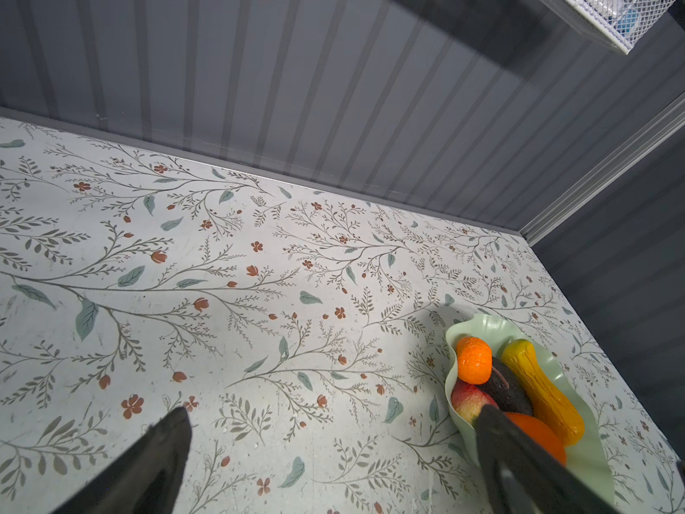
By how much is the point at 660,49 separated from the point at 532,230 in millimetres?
412

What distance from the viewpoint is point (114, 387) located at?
24.1cm

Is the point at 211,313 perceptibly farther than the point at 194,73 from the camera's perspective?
No

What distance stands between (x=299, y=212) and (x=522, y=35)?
16.77 inches

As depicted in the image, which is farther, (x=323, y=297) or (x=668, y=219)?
(x=668, y=219)

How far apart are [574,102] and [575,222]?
0.316m

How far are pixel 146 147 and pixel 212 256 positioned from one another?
212 millimetres

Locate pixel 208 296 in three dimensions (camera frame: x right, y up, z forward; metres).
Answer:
(-0.154, -0.042, 0.324)

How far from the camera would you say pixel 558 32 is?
45.6 cm

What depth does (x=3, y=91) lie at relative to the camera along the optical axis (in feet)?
1.197

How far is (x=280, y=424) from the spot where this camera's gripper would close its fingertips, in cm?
22.1

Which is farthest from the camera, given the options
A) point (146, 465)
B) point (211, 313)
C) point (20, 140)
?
point (20, 140)

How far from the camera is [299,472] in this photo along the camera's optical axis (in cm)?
26.5

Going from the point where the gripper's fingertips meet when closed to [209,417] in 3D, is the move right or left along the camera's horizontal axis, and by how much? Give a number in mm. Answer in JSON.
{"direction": "left", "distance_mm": 117}

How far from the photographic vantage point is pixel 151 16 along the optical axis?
13.48 inches

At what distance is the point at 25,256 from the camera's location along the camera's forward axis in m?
0.268

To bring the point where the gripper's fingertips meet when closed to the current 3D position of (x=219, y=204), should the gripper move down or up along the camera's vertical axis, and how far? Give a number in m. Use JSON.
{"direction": "up", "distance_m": 0.122}

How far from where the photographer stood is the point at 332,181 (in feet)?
1.921

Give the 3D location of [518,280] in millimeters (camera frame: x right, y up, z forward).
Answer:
(383, -49, 644)

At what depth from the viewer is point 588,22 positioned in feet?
1.087

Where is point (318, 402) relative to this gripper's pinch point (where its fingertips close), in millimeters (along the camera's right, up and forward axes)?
(-22, -95, 215)

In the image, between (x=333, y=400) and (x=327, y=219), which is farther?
(x=327, y=219)

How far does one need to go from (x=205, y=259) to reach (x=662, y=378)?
86.9 centimetres

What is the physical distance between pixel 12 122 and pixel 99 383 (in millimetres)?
345

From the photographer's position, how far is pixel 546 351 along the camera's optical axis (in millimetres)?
425

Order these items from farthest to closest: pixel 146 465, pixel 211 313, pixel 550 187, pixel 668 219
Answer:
1. pixel 550 187
2. pixel 668 219
3. pixel 211 313
4. pixel 146 465

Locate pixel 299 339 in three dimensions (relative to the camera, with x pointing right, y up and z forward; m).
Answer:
(-0.051, -0.091, 0.343)
